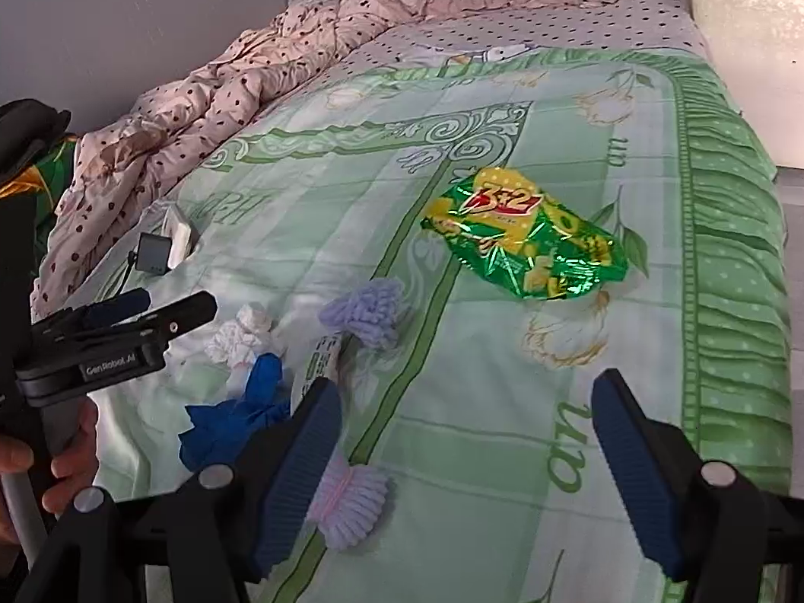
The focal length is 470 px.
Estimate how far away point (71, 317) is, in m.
0.23
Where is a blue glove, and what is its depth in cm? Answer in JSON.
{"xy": [236, 416], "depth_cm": 32.8}
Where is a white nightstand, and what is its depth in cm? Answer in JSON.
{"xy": [770, 51], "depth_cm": 91.7}
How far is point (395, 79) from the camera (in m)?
0.95
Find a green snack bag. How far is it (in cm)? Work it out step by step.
Position in the image: (525, 242)
Opposite edges: (496, 285), (552, 198)
Size in pixels = √((552 − 496)² + (285 − 198)²) = 103 px
Real size ≈ 8.7 cm
Depth = focal length × real size ÷ size in pixels = 470 × 8.7 ÷ 103 = 39.7 cm
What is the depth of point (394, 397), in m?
0.36
